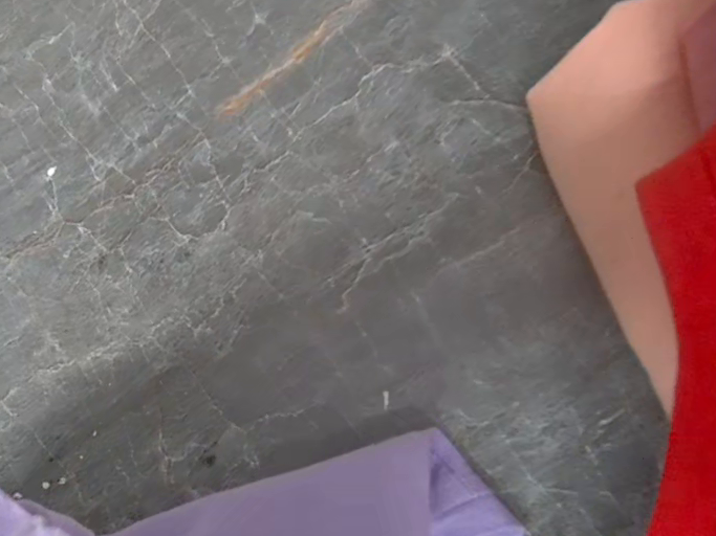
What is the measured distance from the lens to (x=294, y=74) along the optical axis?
0.308 m

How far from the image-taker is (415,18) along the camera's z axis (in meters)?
0.311

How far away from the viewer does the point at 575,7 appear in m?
0.305

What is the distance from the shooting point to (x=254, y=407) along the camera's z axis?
0.855 ft

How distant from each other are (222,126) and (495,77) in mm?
104

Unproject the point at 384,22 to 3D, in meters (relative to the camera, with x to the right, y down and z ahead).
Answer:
(0.005, -0.089, 0.312)

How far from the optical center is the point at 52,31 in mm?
330

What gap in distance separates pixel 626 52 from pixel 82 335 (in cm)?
20.7

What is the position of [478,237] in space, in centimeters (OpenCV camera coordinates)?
(3.9, -0.8, 27.7)

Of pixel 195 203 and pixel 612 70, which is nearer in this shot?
pixel 612 70

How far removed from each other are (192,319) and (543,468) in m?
0.134

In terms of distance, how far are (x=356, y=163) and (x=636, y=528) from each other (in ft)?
0.498

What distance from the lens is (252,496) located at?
0.241 m

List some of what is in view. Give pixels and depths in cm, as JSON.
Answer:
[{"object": "pink t-shirt", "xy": [607, 119], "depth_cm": 25.4}]

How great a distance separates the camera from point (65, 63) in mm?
323

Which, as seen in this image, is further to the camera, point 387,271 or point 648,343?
point 387,271

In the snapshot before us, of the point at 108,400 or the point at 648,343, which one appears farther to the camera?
the point at 108,400

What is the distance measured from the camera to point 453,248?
0.276m
